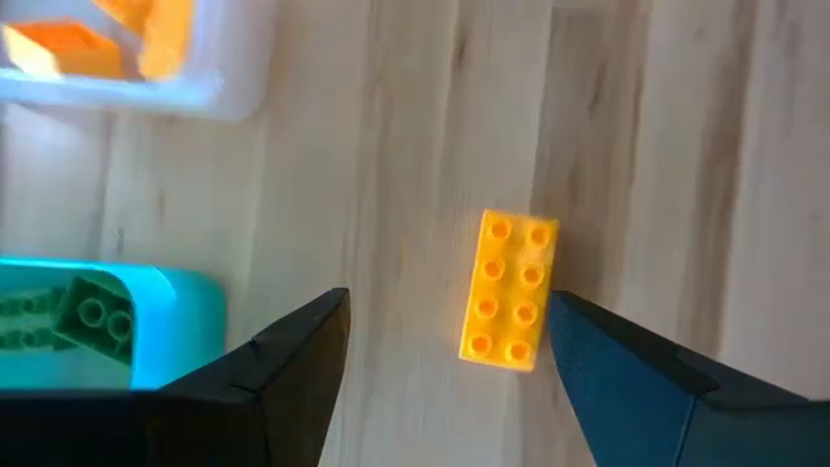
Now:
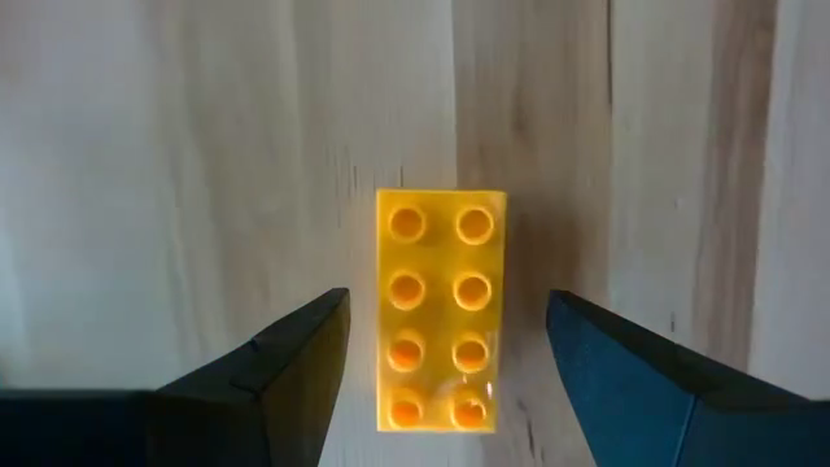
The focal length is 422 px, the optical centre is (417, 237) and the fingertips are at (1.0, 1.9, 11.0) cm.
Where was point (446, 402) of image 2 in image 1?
[505, 342]
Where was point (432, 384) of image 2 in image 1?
[500, 326]
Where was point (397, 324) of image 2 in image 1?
[486, 285]
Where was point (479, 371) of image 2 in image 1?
[529, 324]
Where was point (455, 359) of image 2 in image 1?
[516, 315]
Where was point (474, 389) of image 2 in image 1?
[524, 337]
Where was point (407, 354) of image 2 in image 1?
[487, 308]
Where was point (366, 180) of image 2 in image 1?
[474, 205]
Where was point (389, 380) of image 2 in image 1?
[473, 323]
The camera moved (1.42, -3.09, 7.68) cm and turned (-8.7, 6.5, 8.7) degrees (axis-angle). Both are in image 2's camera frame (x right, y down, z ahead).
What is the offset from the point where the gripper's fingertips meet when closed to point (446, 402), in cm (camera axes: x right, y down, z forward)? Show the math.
In image 1: (505, 342)
Lens distortion: small
Corrected for the turn = (505, 342) rotated by (8.7, -6.5, -8.7) degrees = (464, 265)
Disparity in y = 265 - 402 = -137 px
Pixels from centre = 265 - 237 = 28 px
Depth = (focal length × move down - pixels from centre × move ahead) / disparity = (422 × (-3.09) - 28 × 7.68) / (-137) = (-1303.98 - 215.04) / (-137) = -1519.02 / (-137) = 11.1 cm
Right of the camera = (x - centre x) × depth / focal length = (446 - 417) × 11.1 / 422 = 0.8 cm
Down from the camera = (y - centre y) × depth / focal length = (402 - 237) × 11.1 / 422 = 4.3 cm
From the fingertips = (right, down, depth) - fingertips = (0.8, 4.3, 11.1) - (1.0, 1.9, 11.0) = (-0.2, 2.4, 0.1) cm
Between the fingers? no
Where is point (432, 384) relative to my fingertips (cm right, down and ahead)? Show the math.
In image 1: (500, 326)
Lens distortion: small
Corrected for the turn = (500, 326) rotated by (8.7, -6.5, -8.7) degrees = (457, 250)
Disparity in y = 250 - 384 = -134 px
Pixels from centre = 250 - 237 = 13 px
Depth = (focal length × move down - pixels from centre × move ahead) / disparity = (422 × (-3.09) - 13 × 7.68) / (-134) = (-1303.98 - 99.84) / (-134) = -1403.82 / (-134) = 10.5 cm
Right of the camera = (x - centre x) × depth / focal length = (432 - 417) × 10.5 / 422 = 0.4 cm
Down from the camera = (y - centre y) × depth / focal length = (384 - 237) × 10.5 / 422 = 3.7 cm
From the fingertips = (right, down, depth) - fingertips = (0.4, 3.7, 10.5) - (1.0, 1.9, 11.0) = (-0.6, 1.8, -0.5) cm
Between the fingers? maybe
